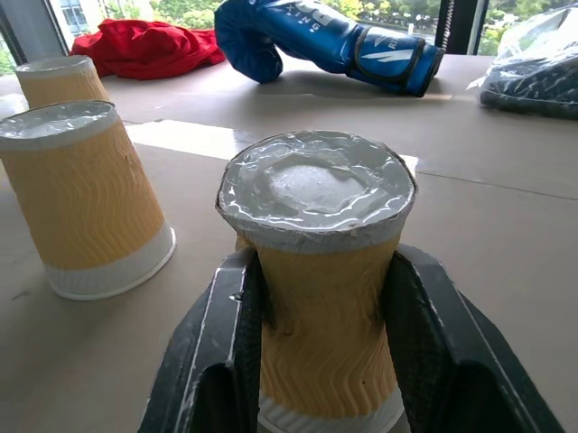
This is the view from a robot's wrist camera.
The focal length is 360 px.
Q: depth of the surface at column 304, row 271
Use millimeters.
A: Around 79 mm.
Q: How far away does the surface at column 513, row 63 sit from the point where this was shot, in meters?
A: The surface at column 513, row 63 sits about 0.387 m away.
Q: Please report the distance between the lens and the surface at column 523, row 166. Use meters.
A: That's 0.251 m.
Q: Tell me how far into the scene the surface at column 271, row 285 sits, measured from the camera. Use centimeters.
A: Estimated at 8.6 cm.
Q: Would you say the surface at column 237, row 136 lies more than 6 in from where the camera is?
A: Yes
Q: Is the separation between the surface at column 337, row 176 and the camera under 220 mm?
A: Yes
